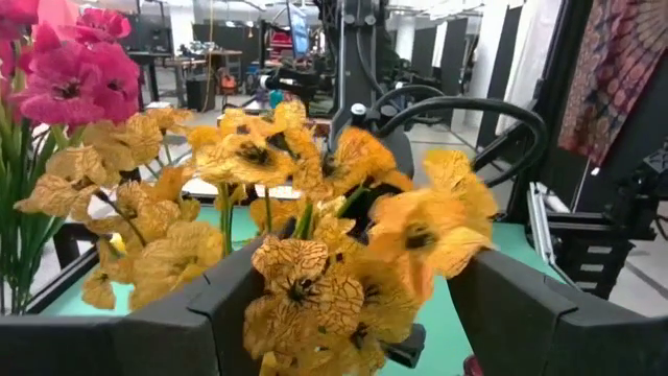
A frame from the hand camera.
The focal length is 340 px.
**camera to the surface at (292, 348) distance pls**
Roughly 3.4 inches.

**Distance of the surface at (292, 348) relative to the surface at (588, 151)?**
Roughly 110.7 inches.

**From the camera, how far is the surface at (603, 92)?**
Roughly 85.1 inches.

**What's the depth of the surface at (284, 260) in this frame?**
Roughly 3.4 inches.

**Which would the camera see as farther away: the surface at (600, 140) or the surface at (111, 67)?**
The surface at (600, 140).

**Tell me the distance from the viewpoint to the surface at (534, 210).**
Roughly 24.6 inches.

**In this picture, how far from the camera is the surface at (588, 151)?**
Roughly 89.8 inches.

